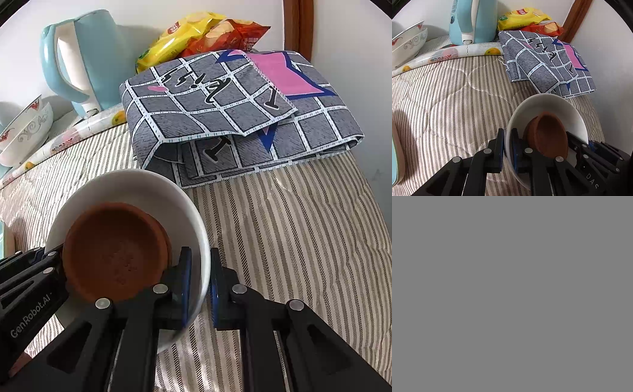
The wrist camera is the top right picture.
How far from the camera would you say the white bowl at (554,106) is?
Around 14.1 centimetres
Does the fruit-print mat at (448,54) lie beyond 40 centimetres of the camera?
No
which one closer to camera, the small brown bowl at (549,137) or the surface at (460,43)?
The small brown bowl at (549,137)
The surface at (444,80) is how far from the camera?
Around 17.1 centimetres
